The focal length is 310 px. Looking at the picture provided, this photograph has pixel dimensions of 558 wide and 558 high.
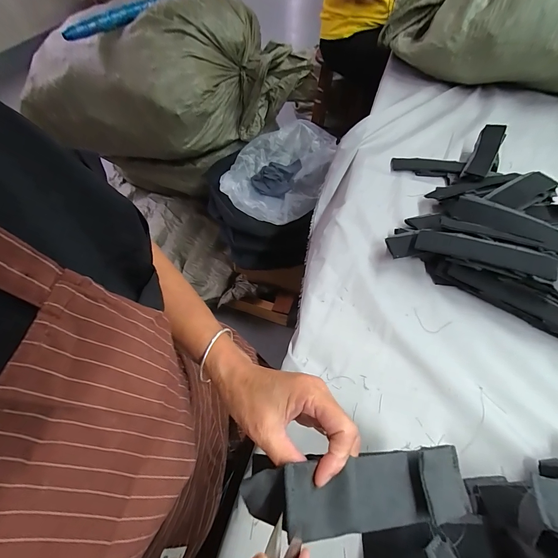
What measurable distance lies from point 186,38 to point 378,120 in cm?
67.5

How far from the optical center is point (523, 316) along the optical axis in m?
0.444

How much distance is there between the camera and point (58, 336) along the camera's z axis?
0.565ft

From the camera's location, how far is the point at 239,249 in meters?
0.973

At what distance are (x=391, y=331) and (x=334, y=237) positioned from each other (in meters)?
0.201

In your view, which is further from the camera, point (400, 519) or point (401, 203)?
point (401, 203)

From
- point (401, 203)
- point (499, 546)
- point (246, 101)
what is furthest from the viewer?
point (246, 101)

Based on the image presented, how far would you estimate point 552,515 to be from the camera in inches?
9.98

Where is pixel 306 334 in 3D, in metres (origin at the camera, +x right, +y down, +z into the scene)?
(0.039, 0.080, 0.443)

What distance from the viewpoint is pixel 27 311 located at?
0.533 feet

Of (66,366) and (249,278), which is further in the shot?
(249,278)

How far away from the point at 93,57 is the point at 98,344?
109.4 cm

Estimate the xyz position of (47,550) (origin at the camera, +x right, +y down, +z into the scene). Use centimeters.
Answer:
(-12.5, 14.7, 16.6)

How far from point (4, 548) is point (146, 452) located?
0.241 ft

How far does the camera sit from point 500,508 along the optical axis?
0.312 metres

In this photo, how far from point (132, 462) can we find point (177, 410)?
0.046 m

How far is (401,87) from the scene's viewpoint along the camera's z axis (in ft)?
2.967

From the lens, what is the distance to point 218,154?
1195 millimetres

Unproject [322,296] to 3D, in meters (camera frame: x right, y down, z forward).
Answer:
(0.068, 0.027, 0.485)

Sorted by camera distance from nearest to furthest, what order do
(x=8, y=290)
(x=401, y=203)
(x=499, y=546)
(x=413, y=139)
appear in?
(x=8, y=290), (x=499, y=546), (x=401, y=203), (x=413, y=139)

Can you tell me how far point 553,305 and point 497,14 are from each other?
2.365ft

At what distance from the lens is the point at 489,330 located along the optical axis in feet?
1.475
